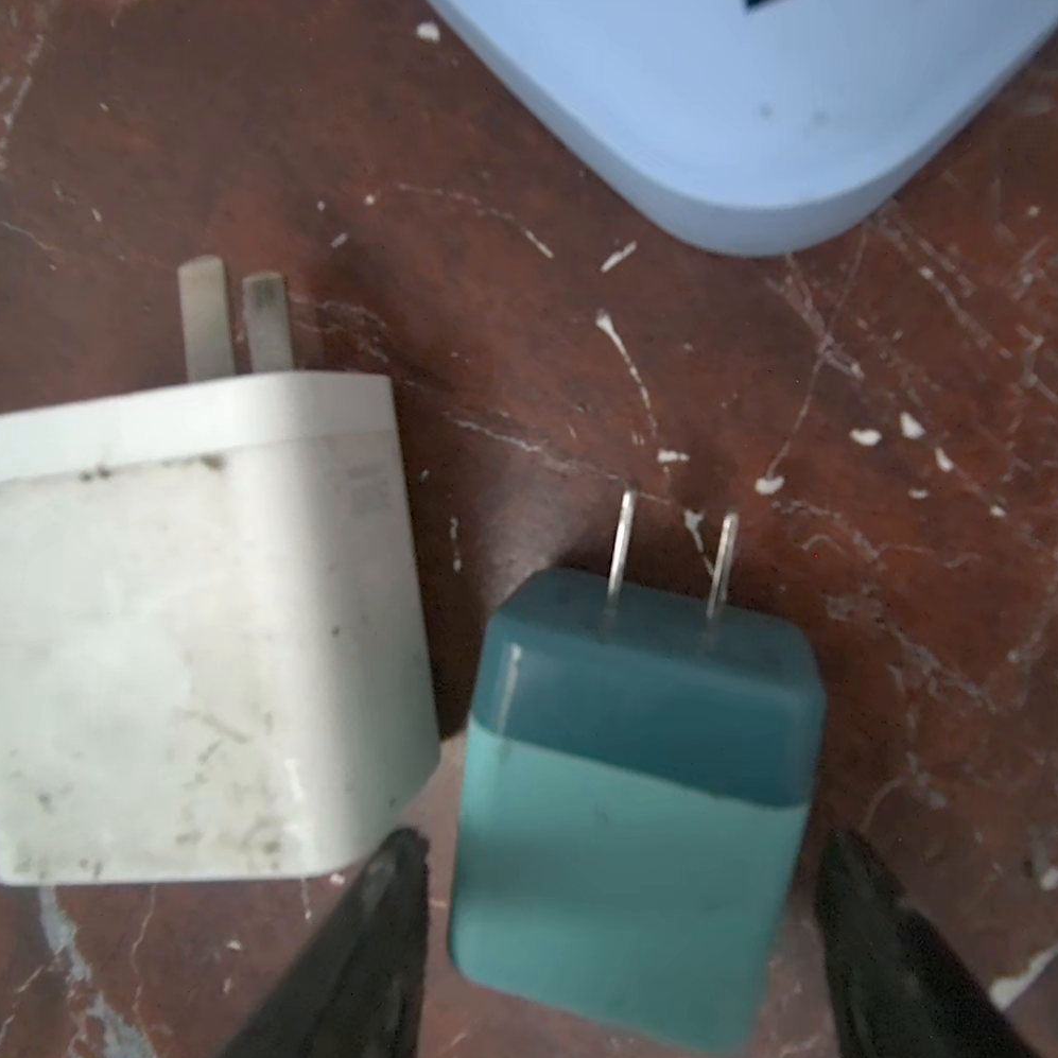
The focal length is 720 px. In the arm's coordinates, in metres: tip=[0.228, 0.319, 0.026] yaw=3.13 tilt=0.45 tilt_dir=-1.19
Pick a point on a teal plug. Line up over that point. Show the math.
Teal plug: pixel (651, 698)
Spot straight below the gripper: (605, 864)
Offset right in the picture ≈ 0.008 m
Offset up in the picture ≈ 0.025 m
Picture right, in the arm's axes = (cos(yaw), sin(yaw)) = (cos(3.13), sin(3.13)) = (-1.000, 0.012)
Picture up, in the arm's axes = (-sin(yaw), cos(yaw)) = (-0.012, -1.000)
Move = offset right * picture right + offset up * picture up = 0.008 * (-1.000, 0.012) + 0.025 * (-0.012, -1.000) = (-0.008, -0.025) m
New position = tip + move = (0.228, 0.319) + (-0.008, -0.025) = (0.220, 0.294) m
Length of the move = sqrt((-0.008)^2 + (-0.025)^2) = 0.026 m
Lined up already (within 0.02 m)? 0.026 >= 0.02, so no
